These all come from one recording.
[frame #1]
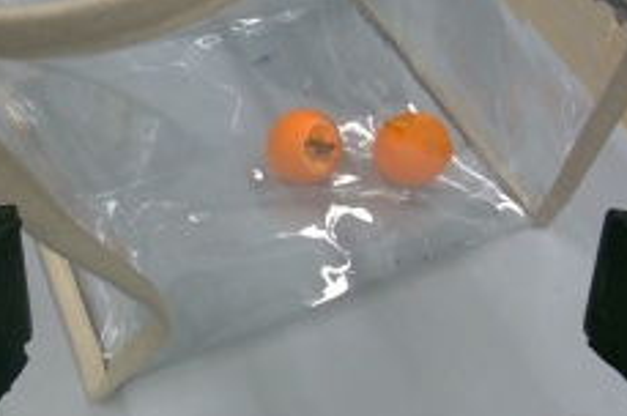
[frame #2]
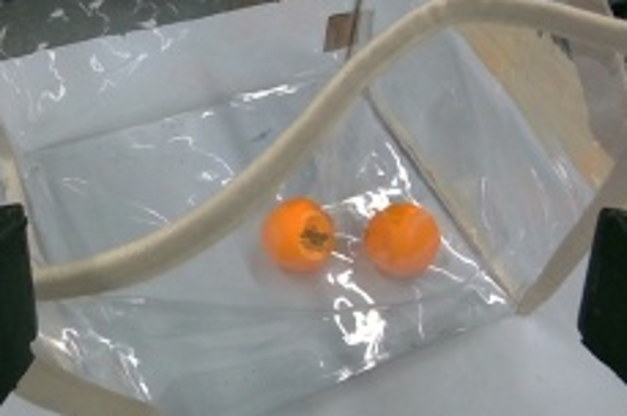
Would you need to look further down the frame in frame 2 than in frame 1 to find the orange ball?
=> Yes.
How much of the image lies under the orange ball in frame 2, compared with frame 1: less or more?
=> Less.
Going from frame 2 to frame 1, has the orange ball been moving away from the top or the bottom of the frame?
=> The bottom.
